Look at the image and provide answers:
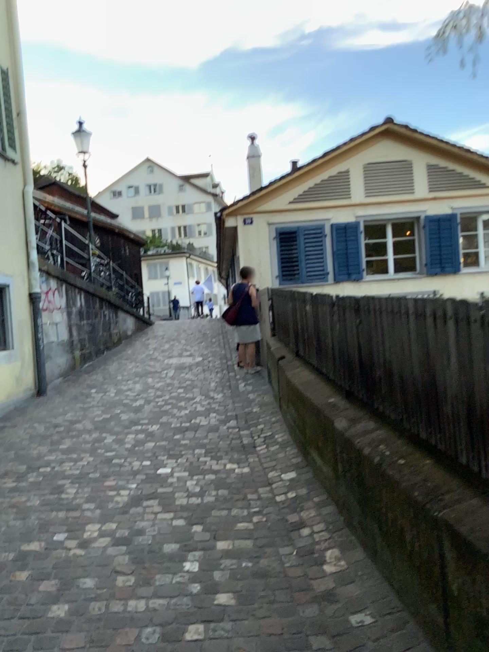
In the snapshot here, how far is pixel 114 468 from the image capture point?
4188 mm

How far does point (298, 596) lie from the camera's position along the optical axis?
2.41 metres

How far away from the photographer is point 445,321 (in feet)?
6.22

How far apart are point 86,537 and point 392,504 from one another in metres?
1.79

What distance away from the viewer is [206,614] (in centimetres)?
231

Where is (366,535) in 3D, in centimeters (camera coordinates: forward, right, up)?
(260, 59, -104)

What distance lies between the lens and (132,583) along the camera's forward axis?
8.42 ft

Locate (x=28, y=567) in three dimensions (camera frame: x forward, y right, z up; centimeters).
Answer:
(273, -109, -126)

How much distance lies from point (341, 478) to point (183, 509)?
103 cm

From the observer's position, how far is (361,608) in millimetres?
2254

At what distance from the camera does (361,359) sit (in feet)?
9.59

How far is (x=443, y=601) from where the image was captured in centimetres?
181

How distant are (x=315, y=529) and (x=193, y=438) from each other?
2103 mm

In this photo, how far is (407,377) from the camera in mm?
2307

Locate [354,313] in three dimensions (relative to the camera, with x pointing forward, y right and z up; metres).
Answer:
(2.99, 0.61, 0.03)
